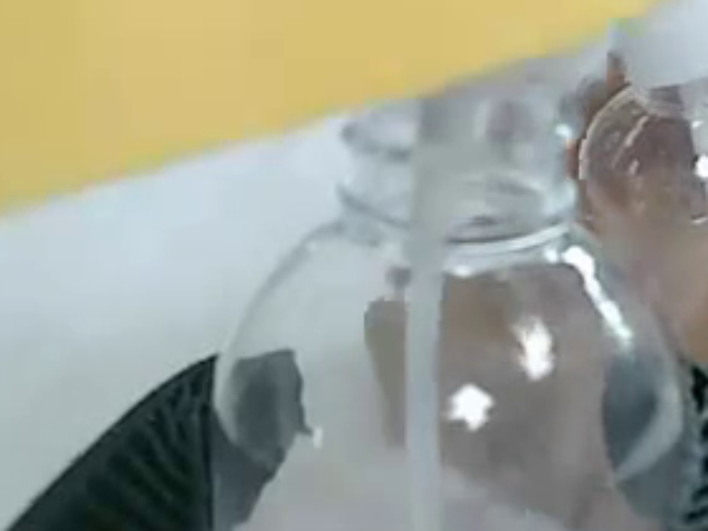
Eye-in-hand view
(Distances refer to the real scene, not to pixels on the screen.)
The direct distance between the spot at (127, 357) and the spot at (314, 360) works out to 300 mm.
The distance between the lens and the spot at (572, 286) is 97 mm.
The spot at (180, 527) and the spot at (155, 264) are 334 mm apart.
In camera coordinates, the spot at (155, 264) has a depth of 426 mm.
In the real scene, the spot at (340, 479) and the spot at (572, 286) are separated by 26 mm, point to point.
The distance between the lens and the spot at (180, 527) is 97 mm.
